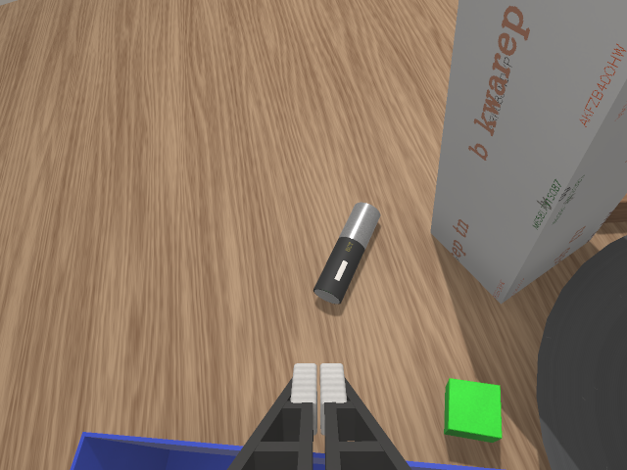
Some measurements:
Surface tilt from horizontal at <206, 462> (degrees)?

0 degrees

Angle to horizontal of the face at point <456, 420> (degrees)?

0 degrees

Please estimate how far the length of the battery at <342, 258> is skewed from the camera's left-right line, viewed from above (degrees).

65 degrees

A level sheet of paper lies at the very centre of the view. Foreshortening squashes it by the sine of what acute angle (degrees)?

57 degrees

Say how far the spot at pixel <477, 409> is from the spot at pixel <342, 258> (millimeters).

105 millimetres

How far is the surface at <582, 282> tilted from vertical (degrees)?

66 degrees

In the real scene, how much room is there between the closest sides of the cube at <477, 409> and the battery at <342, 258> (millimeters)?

71 millimetres

